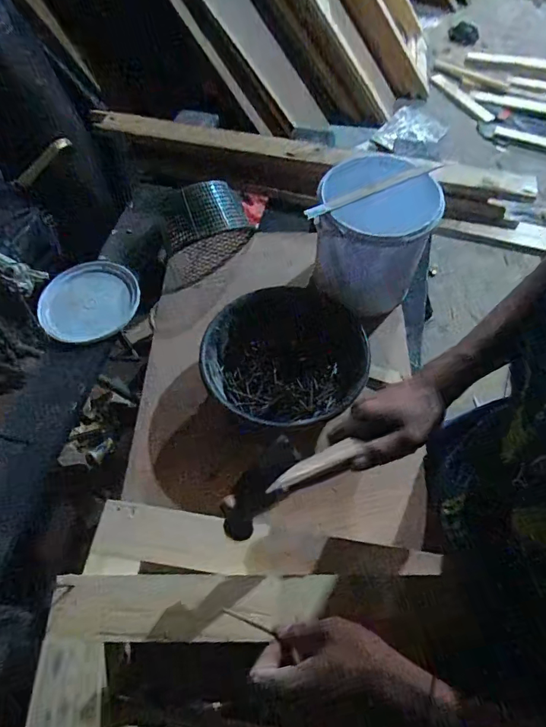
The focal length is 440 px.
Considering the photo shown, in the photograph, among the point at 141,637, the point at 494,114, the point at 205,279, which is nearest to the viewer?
the point at 141,637

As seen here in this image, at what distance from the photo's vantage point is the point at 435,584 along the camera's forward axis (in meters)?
0.438

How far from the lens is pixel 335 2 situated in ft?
7.294

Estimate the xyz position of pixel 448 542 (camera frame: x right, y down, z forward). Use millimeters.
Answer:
(197, 201, 488)

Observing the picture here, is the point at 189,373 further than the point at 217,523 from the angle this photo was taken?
Yes

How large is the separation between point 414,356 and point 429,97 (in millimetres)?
1984

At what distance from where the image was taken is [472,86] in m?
2.317

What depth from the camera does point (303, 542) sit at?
1.653 feet

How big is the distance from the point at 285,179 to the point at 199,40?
873 millimetres

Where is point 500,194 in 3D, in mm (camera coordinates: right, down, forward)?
(442, -330, 848)

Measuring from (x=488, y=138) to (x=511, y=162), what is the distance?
174 mm

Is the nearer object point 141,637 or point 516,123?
point 141,637

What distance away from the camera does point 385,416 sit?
43.5 cm

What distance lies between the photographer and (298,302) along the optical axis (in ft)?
2.300

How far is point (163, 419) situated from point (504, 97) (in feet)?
8.662

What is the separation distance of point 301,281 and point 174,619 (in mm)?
600

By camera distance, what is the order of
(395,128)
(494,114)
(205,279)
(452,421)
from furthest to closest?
(494,114), (395,128), (205,279), (452,421)

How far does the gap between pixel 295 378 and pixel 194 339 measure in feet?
0.675

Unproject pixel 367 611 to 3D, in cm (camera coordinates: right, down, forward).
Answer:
(9.1, 24.0, 42.1)

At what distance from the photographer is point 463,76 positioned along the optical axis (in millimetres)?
2339

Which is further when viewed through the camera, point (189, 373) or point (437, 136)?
point (437, 136)

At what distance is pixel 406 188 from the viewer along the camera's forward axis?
0.714 meters

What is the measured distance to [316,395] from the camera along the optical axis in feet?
2.105
